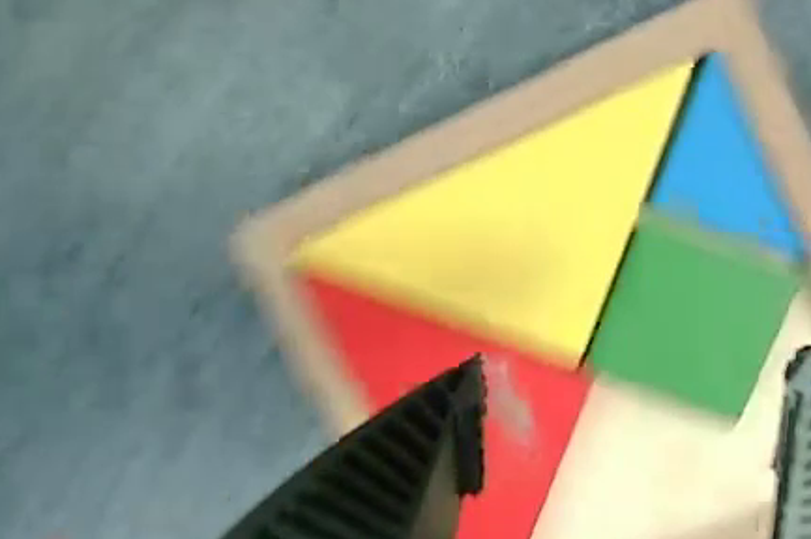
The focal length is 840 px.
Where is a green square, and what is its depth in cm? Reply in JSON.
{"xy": [695, 309], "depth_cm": 17.7}
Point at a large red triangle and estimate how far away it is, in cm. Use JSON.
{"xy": [392, 347], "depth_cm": 18.5}
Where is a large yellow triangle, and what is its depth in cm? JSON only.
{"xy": [504, 247], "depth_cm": 17.8}
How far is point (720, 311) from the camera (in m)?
0.176
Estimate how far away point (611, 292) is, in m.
0.178
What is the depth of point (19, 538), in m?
0.212
